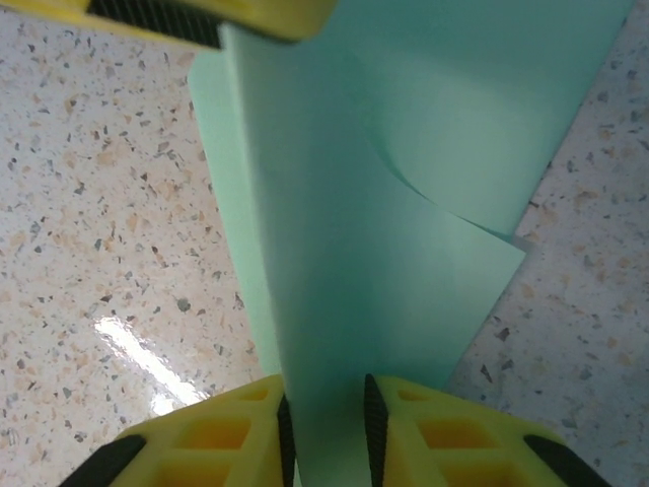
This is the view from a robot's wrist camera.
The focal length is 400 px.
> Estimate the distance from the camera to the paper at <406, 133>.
10 cm
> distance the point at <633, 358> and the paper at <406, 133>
7 cm
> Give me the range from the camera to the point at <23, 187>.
12 cm
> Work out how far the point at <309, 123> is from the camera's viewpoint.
10 cm
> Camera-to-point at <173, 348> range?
11 cm
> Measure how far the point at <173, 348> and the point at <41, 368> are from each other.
4 cm
